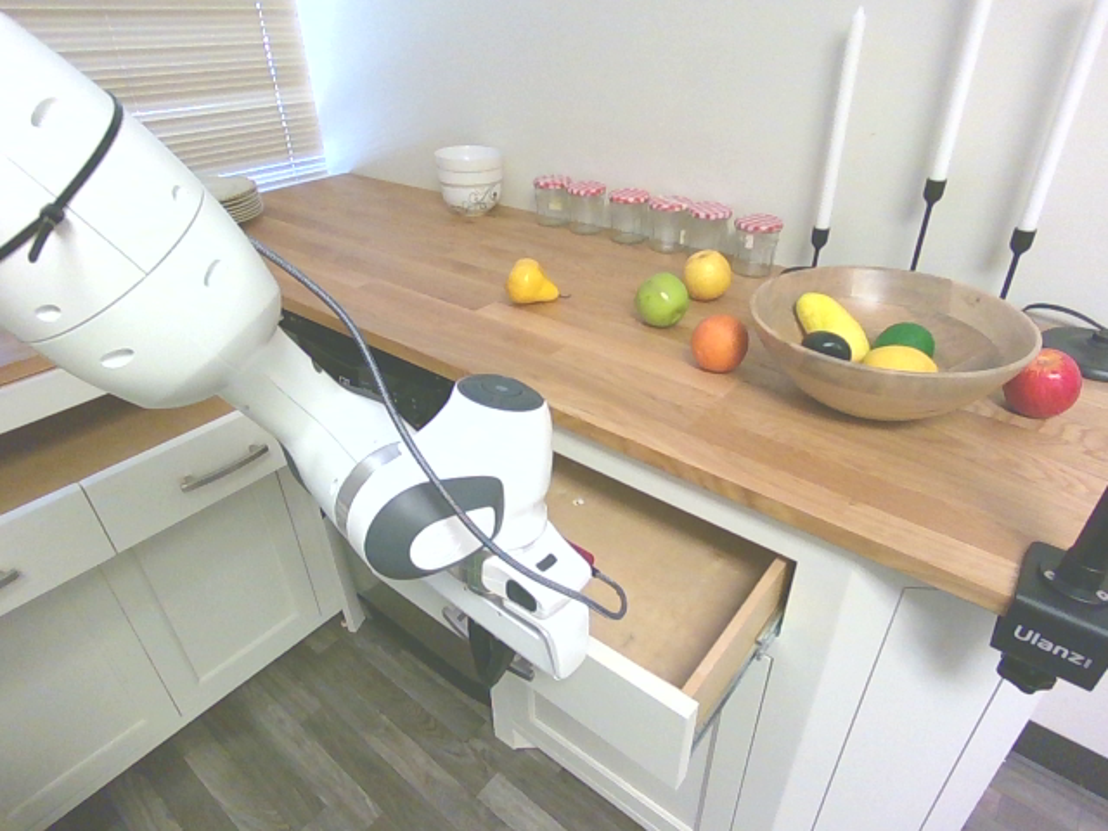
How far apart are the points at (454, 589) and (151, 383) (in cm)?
39.6
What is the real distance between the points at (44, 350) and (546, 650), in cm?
42.6
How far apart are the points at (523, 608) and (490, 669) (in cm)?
15.0
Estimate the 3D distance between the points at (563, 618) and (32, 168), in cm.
45.0
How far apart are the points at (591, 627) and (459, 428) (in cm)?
22.2
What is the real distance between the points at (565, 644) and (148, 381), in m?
0.376
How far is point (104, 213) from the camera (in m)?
0.266
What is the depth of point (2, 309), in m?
0.272
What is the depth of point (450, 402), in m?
0.504
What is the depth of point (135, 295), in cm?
28.5
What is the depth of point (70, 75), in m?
0.264
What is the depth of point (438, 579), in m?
0.666
